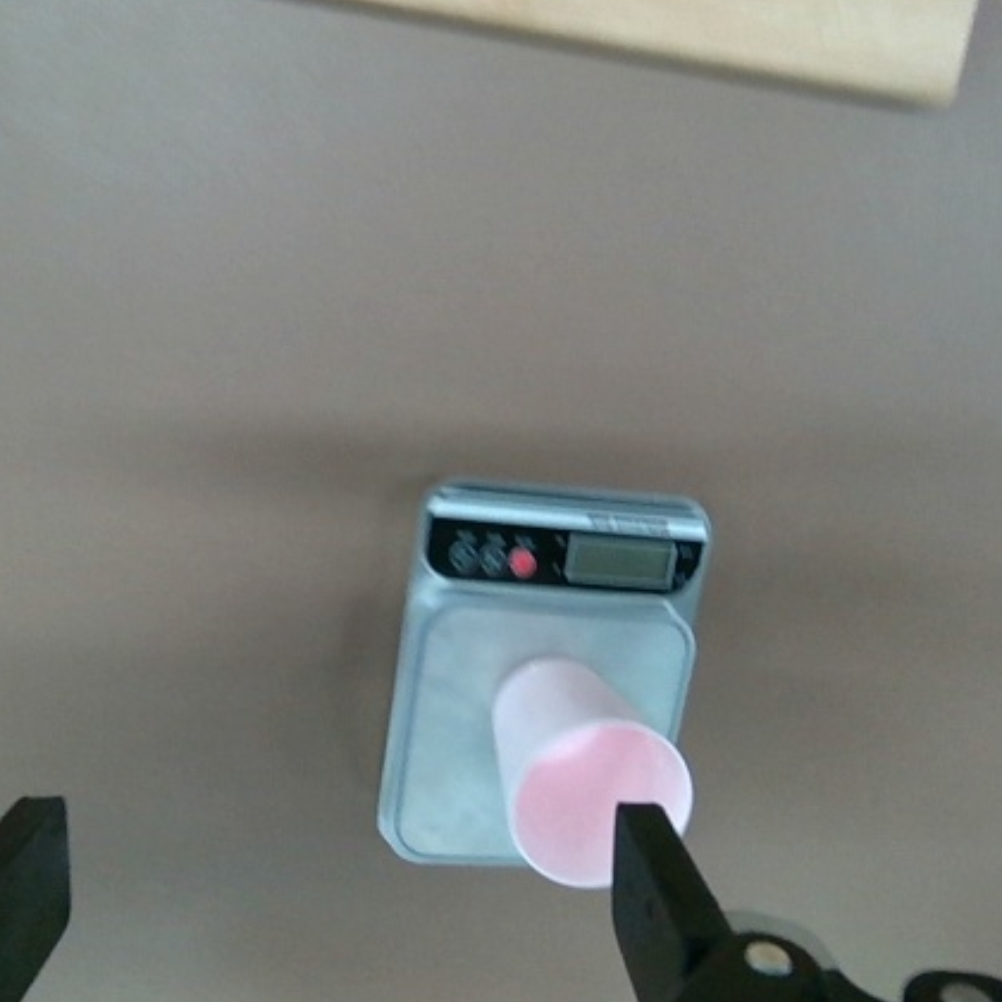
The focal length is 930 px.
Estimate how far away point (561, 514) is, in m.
0.447
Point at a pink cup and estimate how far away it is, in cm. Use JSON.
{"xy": [578, 755], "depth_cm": 36.5}
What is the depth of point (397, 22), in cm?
39.5
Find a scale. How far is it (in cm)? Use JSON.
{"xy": [526, 571], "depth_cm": 45.3}
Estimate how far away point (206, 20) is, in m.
0.386
